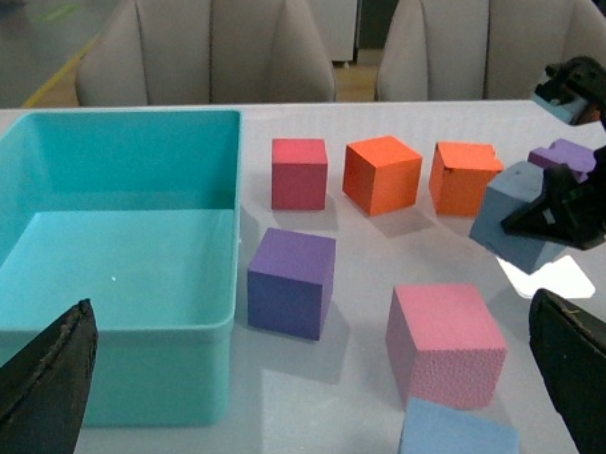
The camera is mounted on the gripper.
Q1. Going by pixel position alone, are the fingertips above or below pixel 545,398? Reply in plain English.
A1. In the picture, the fingertips are above pixel 545,398.

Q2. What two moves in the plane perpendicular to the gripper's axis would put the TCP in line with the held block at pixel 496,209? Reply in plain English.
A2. To center the held block at pixel 496,209 on the tool axis, the gripper moves 187mm right and 159mm down.

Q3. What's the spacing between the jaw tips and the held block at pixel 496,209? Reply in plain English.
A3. The held block at pixel 496,209 lies roughly 370mm from the fingertips.

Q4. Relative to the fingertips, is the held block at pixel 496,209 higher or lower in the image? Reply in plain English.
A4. In the image, the held block at pixel 496,209 appears higher than the fingertips.

